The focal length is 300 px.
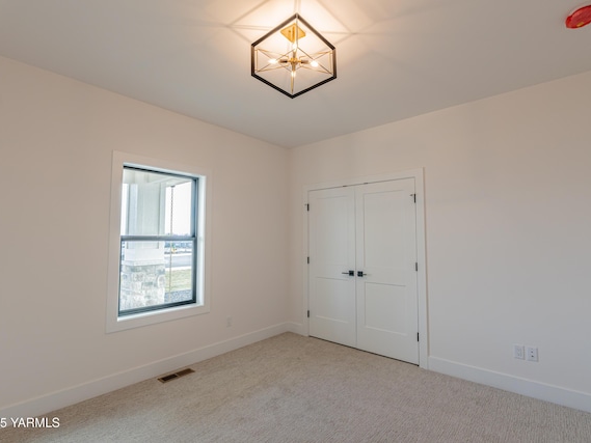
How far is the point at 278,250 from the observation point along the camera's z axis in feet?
14.6

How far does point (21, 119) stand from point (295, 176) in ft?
10.1

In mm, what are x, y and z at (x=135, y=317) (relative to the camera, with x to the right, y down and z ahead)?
(-1552, 938, 2963)

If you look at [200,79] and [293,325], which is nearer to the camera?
[200,79]

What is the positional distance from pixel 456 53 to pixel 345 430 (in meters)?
2.90

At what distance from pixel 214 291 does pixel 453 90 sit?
3.30 metres

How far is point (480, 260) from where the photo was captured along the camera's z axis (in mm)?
2918

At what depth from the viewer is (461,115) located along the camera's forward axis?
10.1 feet

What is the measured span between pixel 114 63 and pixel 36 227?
145 cm

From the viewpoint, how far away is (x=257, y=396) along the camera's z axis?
8.65 ft

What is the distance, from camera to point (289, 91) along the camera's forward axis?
2.82m

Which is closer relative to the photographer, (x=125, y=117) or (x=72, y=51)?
(x=72, y=51)

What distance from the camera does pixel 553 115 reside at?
260cm

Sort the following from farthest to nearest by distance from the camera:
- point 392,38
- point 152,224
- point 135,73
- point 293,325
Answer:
point 293,325
point 152,224
point 135,73
point 392,38

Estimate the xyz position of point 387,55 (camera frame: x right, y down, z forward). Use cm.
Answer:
(71, -127, 229)

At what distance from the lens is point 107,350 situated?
2.76 meters

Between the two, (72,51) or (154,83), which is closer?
(72,51)

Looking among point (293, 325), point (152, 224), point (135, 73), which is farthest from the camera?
point (293, 325)

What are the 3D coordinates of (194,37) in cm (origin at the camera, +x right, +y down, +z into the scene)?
(-70, -128, 211)

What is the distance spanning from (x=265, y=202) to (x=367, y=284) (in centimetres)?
178

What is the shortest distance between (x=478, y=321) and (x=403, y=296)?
755 millimetres

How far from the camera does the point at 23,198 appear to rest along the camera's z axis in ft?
7.85

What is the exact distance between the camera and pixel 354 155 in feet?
12.8
